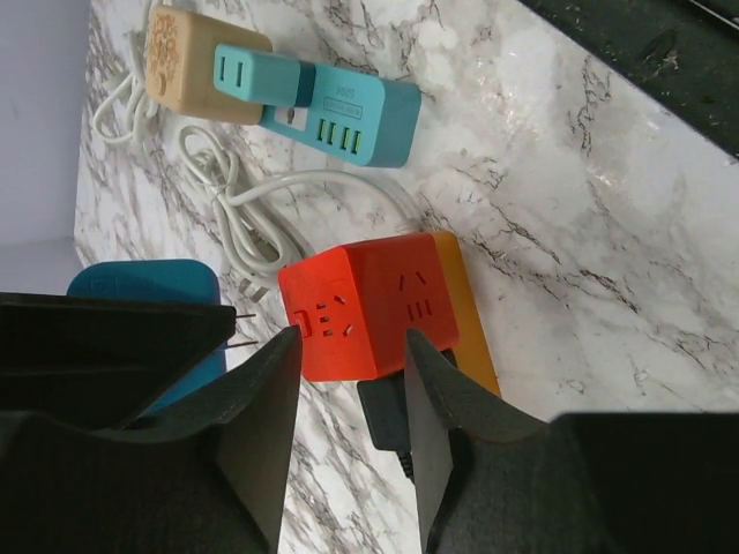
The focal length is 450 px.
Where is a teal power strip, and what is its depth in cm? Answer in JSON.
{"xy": [358, 118], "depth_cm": 25.3}
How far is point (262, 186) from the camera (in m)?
0.30
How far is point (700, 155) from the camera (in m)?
0.17
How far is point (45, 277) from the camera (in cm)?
78.6
